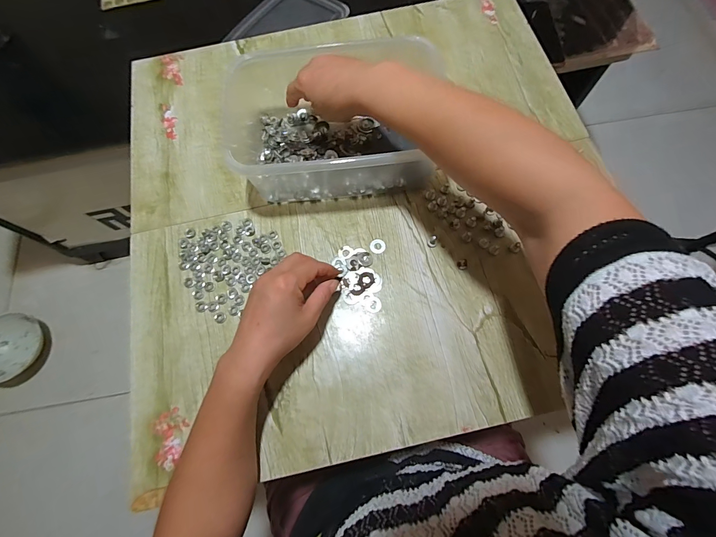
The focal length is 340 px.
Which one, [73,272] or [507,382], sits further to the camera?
[73,272]

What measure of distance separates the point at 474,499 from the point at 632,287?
19.8cm

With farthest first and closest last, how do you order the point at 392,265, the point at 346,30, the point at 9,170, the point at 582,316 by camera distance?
the point at 9,170 → the point at 346,30 → the point at 392,265 → the point at 582,316

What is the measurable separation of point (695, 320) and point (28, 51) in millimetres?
1236

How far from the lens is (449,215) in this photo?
412 mm

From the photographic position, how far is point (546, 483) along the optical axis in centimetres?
25.7

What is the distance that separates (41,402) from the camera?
0.825 meters

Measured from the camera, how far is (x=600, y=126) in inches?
49.81

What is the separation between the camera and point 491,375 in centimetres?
35.6

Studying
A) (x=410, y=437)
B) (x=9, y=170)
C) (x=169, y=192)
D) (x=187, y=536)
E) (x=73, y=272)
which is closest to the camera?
(x=187, y=536)

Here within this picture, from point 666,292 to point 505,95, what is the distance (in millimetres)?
383

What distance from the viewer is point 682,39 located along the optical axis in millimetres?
1134

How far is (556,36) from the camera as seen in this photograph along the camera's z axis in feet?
2.010

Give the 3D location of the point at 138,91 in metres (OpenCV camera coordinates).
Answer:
(-0.322, -0.260, 0.497)

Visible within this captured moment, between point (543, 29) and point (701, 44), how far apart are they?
1.008m

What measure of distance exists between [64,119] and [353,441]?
1.061 metres

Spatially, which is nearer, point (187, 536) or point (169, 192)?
point (187, 536)

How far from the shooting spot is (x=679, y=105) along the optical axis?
115.0 centimetres

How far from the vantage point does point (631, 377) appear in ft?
0.599

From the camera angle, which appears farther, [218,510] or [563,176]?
[218,510]

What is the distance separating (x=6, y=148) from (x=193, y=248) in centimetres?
66.4

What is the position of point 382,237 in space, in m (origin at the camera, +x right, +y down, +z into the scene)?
(0.029, -0.037, 0.410)

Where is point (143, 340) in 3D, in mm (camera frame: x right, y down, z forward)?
(-237, 80, 375)
